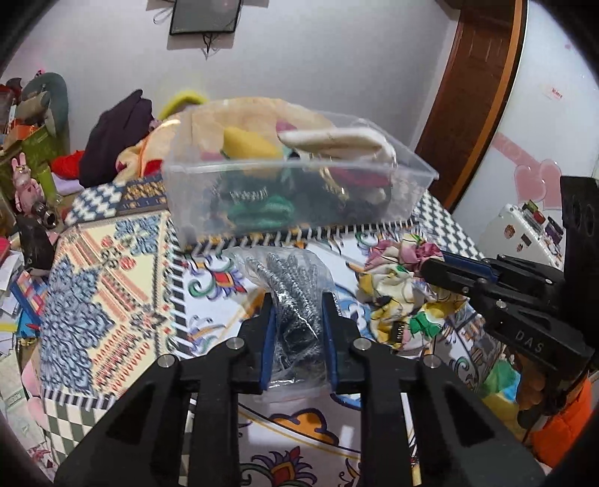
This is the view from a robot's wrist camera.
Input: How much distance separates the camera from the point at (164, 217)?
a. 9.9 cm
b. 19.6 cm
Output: b
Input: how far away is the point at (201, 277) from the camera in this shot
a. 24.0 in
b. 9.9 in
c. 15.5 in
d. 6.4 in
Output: d
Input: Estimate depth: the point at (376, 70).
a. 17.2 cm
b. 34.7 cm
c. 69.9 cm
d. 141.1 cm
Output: d
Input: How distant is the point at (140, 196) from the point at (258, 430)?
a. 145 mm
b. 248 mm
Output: b
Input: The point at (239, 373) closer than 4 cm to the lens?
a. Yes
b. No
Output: b
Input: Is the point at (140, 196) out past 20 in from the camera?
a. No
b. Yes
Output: a
